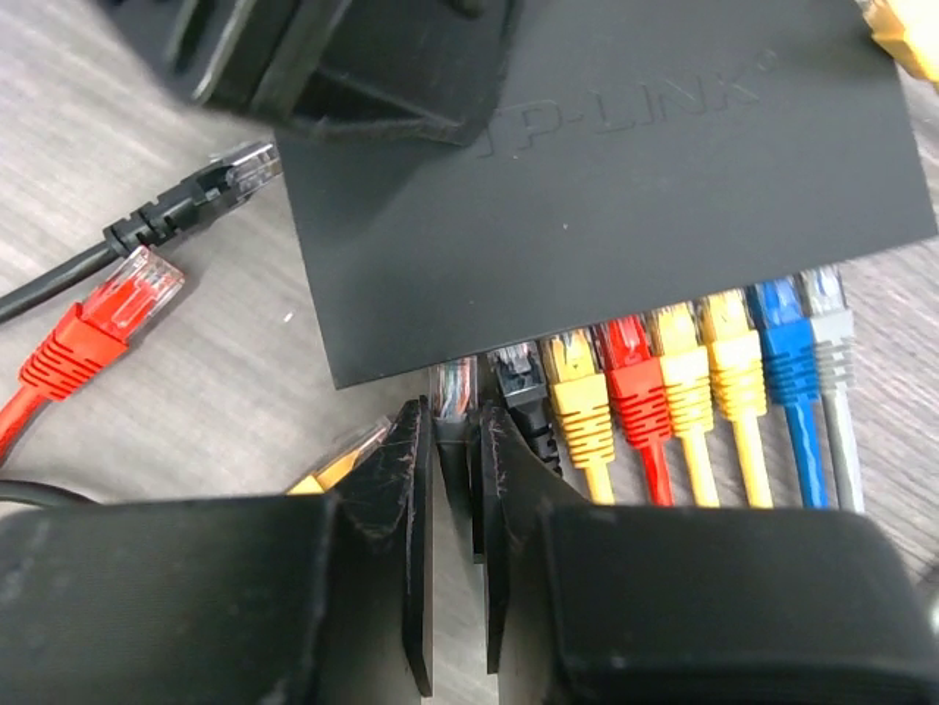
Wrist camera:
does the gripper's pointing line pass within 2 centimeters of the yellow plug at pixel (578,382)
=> no
